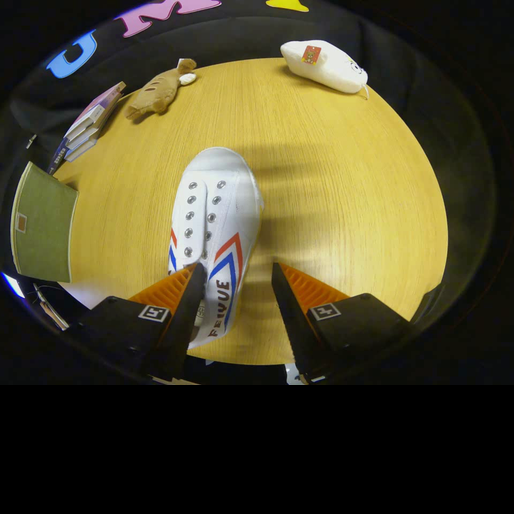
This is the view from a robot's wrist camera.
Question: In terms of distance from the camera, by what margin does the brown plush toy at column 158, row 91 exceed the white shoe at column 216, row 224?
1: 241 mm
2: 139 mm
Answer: 2

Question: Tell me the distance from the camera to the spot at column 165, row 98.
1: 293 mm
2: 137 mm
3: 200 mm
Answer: 1

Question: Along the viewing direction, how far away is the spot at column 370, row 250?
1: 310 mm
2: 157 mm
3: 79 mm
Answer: 2

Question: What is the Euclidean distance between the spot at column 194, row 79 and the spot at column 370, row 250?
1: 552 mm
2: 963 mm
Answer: 1

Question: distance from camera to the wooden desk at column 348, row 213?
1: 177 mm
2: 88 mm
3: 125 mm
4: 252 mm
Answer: 1

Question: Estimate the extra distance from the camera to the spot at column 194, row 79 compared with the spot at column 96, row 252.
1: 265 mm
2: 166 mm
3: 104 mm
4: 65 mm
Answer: 2

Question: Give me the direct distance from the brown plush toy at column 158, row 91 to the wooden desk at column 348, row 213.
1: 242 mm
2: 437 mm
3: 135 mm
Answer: 2

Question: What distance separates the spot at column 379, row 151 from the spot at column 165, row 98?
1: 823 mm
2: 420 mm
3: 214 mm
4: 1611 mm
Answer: 2

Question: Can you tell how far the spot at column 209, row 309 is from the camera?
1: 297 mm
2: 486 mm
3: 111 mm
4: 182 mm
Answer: 3

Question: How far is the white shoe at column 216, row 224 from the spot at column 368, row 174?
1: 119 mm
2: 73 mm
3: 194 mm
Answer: 3

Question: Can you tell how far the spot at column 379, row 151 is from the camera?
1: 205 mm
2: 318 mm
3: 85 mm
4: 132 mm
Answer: 1

